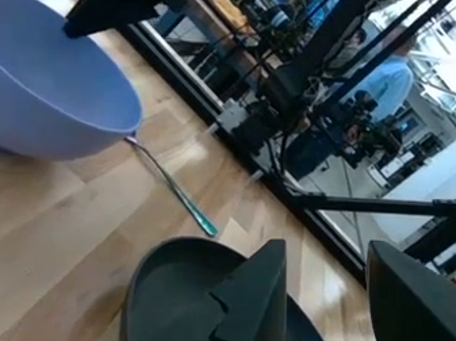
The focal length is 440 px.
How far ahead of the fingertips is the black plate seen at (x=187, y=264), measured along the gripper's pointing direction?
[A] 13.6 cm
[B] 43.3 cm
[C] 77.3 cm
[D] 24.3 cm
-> D
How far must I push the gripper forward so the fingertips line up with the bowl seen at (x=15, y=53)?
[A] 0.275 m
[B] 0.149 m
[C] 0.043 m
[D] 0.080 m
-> A
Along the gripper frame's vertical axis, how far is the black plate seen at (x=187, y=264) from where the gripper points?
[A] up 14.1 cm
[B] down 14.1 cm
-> B
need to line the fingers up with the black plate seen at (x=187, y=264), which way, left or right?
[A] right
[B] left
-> B
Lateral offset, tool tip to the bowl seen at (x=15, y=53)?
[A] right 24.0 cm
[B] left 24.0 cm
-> B
